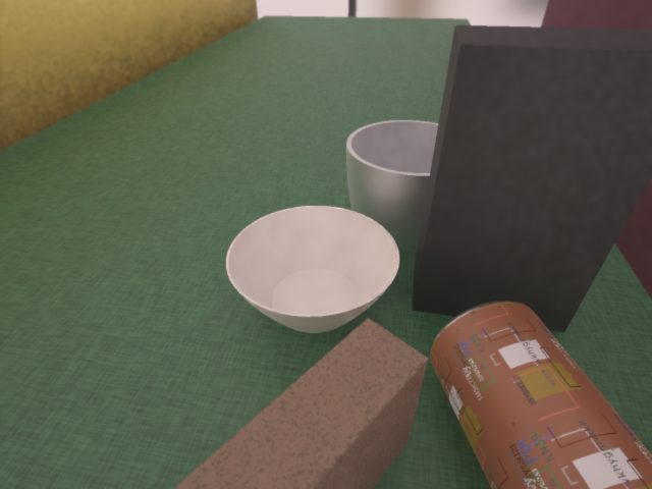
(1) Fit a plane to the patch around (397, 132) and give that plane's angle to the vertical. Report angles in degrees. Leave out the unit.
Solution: 2
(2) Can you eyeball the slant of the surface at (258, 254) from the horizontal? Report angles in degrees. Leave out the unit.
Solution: 60
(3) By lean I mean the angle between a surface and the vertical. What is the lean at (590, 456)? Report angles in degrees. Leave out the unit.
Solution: 76
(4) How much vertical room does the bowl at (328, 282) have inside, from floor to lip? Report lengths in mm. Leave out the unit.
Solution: 46
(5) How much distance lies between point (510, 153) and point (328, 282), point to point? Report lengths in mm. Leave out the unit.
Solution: 166
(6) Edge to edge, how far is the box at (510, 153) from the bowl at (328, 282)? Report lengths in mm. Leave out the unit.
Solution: 14
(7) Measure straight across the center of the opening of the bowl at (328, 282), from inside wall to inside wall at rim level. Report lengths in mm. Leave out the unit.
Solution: 118
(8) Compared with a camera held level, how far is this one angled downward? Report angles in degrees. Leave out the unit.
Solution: 38
